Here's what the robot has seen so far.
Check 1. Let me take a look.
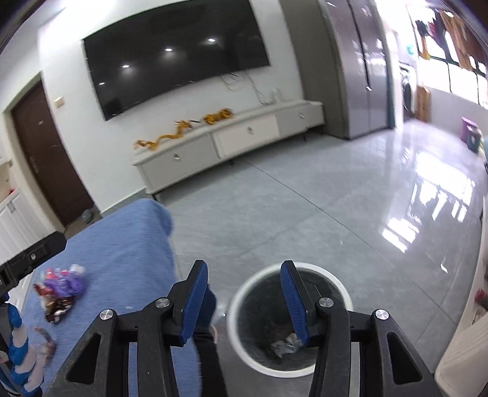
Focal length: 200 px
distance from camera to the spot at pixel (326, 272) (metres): 0.37
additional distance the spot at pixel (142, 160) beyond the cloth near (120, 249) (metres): 0.93
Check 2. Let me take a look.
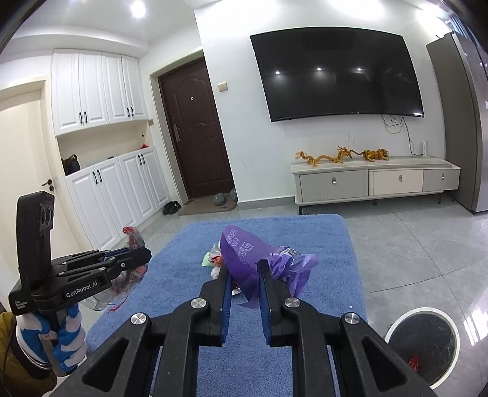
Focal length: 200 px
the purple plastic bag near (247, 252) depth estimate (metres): 0.12
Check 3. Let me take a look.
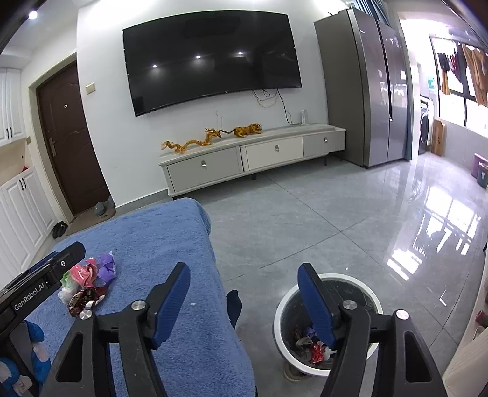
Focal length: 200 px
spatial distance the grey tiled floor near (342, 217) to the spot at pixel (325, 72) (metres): 1.68
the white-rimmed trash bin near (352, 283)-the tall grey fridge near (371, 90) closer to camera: white-rimmed trash bin
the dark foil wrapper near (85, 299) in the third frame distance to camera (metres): 0.23
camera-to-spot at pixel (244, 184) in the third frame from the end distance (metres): 1.40
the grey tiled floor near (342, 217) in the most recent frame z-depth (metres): 1.11
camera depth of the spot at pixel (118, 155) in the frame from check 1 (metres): 1.43
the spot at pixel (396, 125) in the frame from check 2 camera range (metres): 1.32
